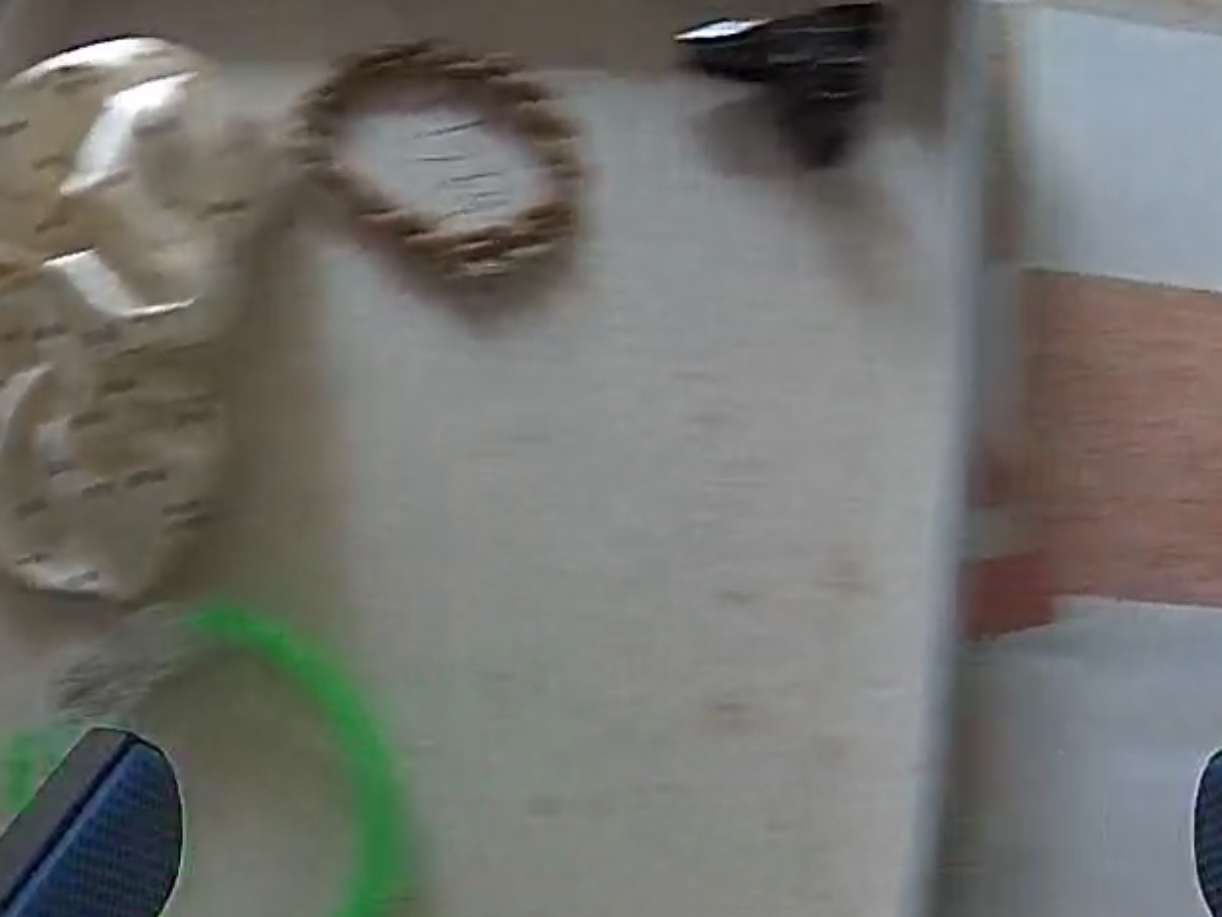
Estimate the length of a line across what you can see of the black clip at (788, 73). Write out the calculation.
Physical size ≈ 2.9 cm
Endpoints: (781, 16), (801, 162)
Apparent size = √((801 - 781)² + (162 - 16)²) = 147 px
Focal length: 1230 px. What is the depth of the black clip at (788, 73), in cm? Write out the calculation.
Depth = focal length × physical size / apparent size = 1230 × 2.9 / 147 = 24.3 cm
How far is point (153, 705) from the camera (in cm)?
20.6
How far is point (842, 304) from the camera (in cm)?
22.8
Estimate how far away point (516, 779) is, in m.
0.20
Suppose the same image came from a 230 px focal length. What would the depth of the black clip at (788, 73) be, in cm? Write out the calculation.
Depth = focal length × physical size / apparent size = 230 × 2.9 / 147 = 4.5 cm
